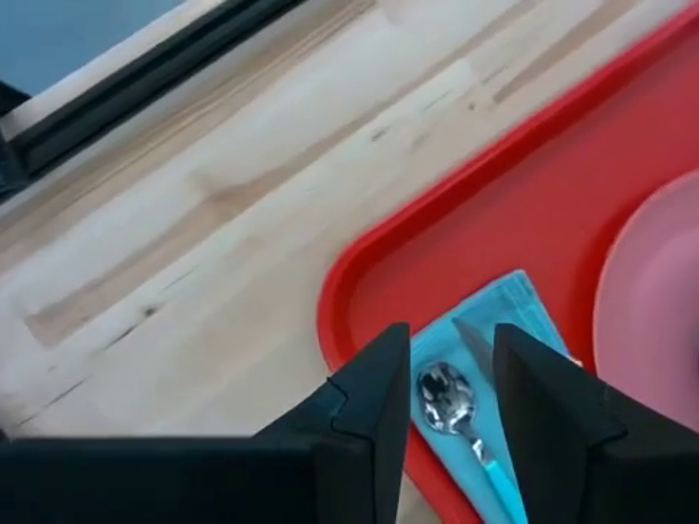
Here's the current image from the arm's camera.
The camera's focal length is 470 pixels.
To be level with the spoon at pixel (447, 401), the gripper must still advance 17.6 centimetres.
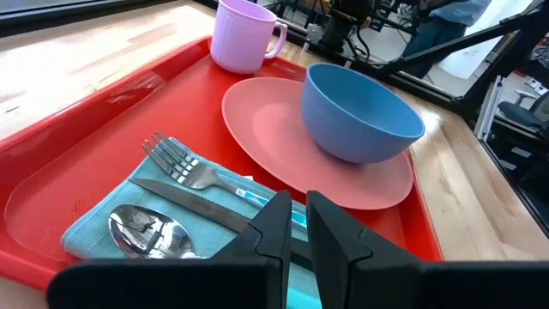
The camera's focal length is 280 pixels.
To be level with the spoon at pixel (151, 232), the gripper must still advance 5.6 centimetres.
